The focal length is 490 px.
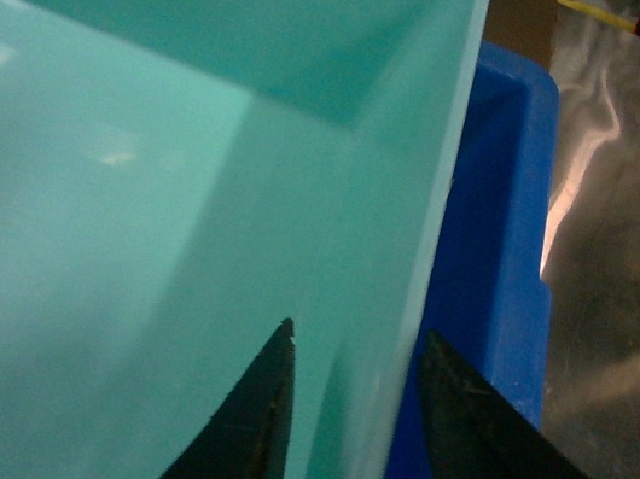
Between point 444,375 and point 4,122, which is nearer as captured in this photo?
point 444,375

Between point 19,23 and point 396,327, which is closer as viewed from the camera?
point 396,327

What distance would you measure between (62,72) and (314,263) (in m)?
0.127

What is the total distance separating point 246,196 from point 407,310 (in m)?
0.114

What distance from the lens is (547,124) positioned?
21.4 centimetres

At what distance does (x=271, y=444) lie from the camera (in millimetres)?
75

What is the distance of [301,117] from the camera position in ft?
0.682

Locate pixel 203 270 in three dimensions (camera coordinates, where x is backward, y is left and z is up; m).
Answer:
(-0.185, 0.045, -0.012)

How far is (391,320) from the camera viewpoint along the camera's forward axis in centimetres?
10.0

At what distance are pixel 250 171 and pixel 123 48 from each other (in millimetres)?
74

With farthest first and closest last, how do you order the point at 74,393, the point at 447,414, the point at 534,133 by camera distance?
the point at 534,133 → the point at 74,393 → the point at 447,414

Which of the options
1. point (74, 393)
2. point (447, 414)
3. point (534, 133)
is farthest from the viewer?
point (534, 133)

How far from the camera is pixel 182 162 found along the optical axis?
0.194 metres

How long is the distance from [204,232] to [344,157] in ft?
0.214

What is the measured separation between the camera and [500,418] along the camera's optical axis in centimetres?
7.4

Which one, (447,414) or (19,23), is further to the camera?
(19,23)

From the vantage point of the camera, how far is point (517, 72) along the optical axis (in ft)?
0.733

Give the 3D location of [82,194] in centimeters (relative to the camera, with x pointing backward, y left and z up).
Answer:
(-18.1, 9.0, 1.7)

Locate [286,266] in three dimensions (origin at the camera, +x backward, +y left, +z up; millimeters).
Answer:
(-187, 13, -10)

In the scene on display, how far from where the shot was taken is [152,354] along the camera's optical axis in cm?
17.3

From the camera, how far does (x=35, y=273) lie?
6.76 inches

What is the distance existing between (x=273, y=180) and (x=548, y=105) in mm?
129

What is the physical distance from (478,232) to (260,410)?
154 millimetres
